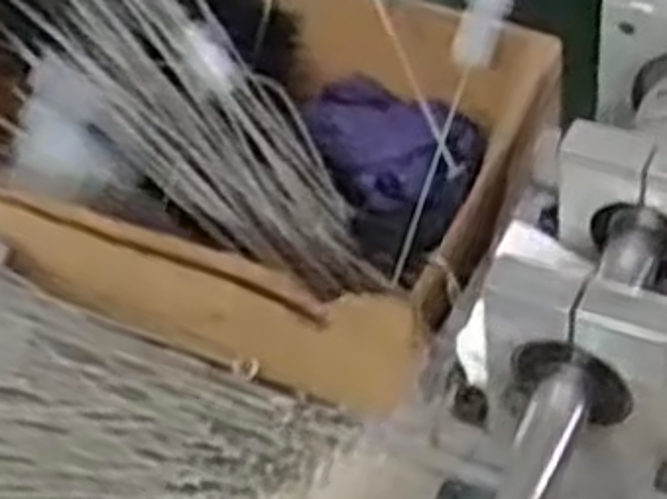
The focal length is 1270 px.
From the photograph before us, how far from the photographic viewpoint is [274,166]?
24.01 inches

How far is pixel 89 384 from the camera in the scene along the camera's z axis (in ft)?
1.839

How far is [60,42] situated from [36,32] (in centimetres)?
1.2

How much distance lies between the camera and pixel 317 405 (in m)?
0.571

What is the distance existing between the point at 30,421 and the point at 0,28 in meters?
0.194

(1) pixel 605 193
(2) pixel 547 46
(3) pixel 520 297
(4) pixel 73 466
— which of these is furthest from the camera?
(2) pixel 547 46

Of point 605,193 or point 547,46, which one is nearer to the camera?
point 605,193

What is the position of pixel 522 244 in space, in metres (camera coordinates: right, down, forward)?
(0.069, -0.002, 0.461)

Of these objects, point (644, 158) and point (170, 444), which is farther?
point (170, 444)

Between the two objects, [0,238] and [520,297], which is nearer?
[520,297]

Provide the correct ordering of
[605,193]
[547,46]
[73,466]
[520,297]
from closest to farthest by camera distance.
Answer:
1. [520,297]
2. [605,193]
3. [73,466]
4. [547,46]

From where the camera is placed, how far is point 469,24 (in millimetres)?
617

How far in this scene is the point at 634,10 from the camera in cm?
47.2

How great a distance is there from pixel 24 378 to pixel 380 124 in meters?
0.216

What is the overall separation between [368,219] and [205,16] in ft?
0.443

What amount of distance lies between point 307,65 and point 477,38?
11.3 cm

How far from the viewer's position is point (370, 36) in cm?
66.8

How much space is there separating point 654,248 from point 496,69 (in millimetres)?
210

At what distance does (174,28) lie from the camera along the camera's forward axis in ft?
2.036

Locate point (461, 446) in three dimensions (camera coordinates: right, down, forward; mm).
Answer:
(47, 73, 468)

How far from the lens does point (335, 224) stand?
59.9 cm

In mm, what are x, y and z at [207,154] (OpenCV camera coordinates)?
(-59, -46, 610)

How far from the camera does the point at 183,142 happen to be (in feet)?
2.003
